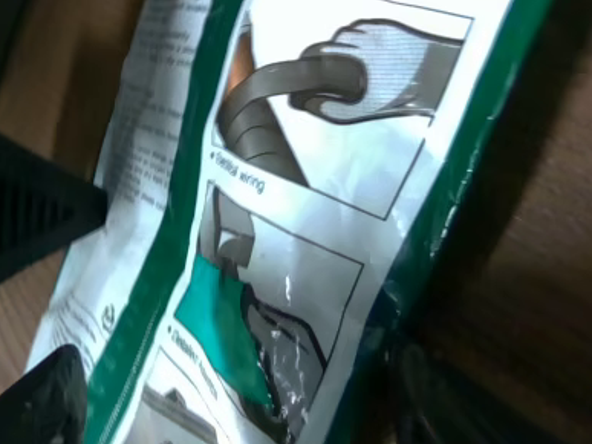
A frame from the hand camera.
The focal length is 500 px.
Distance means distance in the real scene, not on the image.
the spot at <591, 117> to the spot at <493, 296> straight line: 3.8cm
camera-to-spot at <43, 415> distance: 7.5cm
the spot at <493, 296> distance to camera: 10.4cm
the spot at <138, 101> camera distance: 17.3cm
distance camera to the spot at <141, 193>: 16.5cm
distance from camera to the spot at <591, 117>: 9.8cm
